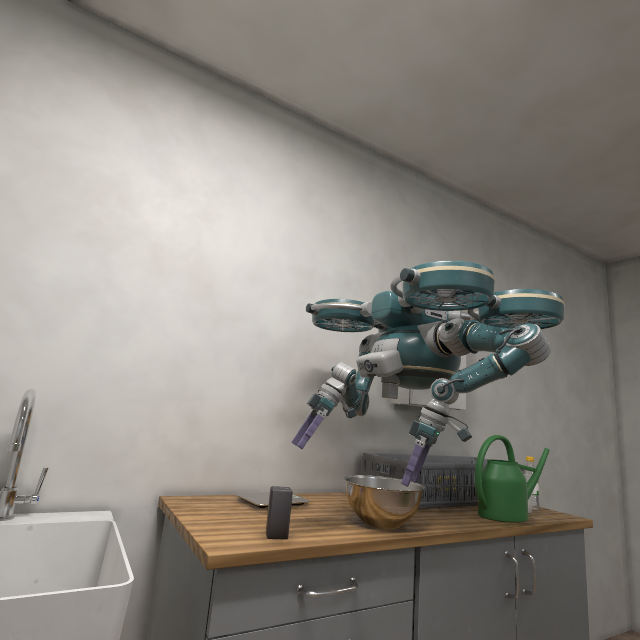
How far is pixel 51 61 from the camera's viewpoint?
1.430 metres

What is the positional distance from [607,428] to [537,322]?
234.2cm

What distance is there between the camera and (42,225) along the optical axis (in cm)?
134.3

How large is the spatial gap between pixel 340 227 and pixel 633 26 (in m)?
1.261

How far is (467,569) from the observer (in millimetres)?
1300

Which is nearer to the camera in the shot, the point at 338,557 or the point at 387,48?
the point at 338,557

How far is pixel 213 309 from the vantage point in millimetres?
1596

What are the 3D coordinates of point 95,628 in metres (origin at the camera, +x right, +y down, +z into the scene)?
(-0.426, 0.585, 0.776)

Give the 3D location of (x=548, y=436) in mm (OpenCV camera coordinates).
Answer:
(1443, 735, 2584)

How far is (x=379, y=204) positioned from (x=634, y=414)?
248.5 centimetres

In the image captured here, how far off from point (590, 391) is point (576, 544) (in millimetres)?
1640

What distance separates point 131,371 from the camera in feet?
4.642

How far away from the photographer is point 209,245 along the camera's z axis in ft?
5.335

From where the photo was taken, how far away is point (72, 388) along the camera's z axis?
1.319 metres

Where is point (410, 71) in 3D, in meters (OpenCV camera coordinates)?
(0.367, -1.007, 1.659)

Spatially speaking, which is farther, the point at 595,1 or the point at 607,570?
the point at 607,570

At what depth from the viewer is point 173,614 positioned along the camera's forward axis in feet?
3.674

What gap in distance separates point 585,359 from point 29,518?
327.8 cm

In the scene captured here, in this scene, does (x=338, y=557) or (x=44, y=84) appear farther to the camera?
(x=44, y=84)

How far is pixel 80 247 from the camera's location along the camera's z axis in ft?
4.563

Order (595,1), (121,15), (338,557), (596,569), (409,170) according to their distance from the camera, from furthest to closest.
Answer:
(596,569)
(409,170)
(121,15)
(595,1)
(338,557)

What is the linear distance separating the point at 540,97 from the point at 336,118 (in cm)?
88.3

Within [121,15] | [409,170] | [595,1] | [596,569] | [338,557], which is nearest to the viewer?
[338,557]
